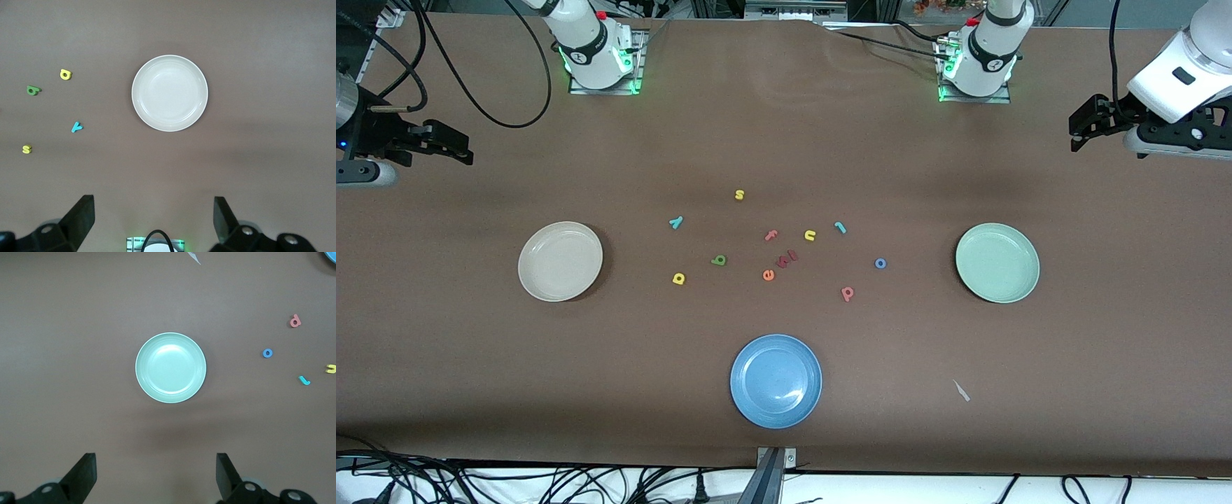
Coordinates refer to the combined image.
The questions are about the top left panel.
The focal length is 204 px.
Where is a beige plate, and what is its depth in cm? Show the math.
Pixel: (169, 93)
Opposite edges: (169, 54), (169, 132)
Size in the image = 132 - 54 = 78 px
Actual size ≈ 20.0 cm
Depth = focal length × actual size / size in the image = 204 × 20.0 / 78 = 52.3 cm
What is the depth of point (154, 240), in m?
0.68
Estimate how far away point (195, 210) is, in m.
0.64
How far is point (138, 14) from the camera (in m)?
0.50
